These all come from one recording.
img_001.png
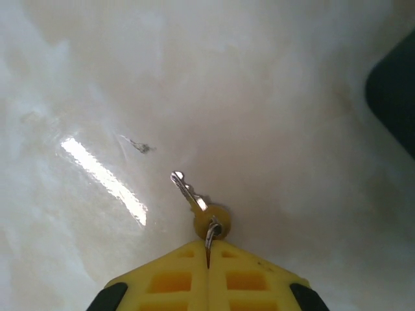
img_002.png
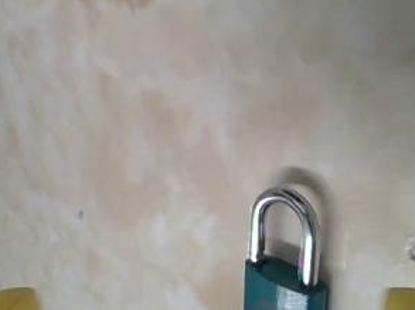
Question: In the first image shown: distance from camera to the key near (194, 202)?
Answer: around 3.8 inches

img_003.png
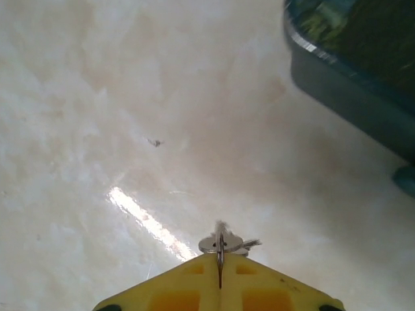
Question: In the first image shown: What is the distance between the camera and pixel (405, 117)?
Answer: around 3.2 inches

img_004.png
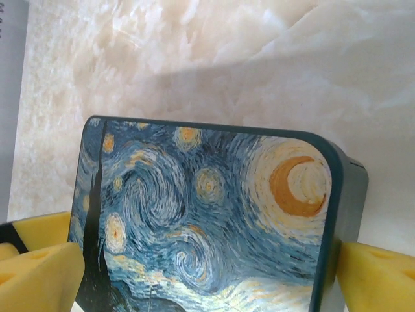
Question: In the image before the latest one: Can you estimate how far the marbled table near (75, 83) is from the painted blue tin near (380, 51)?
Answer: around 6.6 inches

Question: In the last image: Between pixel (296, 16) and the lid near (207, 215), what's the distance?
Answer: around 5.7 inches

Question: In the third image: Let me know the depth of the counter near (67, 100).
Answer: around 7.6 inches

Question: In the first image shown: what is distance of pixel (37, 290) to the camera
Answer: around 4.0 inches

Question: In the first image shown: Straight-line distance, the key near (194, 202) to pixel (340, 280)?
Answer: around 2.6 inches

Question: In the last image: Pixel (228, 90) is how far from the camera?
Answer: around 7.8 inches

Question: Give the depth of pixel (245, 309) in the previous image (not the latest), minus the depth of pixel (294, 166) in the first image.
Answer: -0.9 inches

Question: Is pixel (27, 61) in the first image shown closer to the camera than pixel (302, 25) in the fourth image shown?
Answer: yes

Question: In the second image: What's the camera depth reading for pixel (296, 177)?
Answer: around 5.9 inches

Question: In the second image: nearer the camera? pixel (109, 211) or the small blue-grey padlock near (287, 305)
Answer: the small blue-grey padlock near (287, 305)

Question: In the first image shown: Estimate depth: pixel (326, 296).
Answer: around 3.9 inches

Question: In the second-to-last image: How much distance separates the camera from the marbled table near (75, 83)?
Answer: around 7.6 inches

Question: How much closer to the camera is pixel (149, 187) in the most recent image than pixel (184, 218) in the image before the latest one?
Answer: 1.7 inches

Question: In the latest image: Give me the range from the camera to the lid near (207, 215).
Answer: around 4.2 inches

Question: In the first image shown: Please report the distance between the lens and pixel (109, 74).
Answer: around 3.6 inches

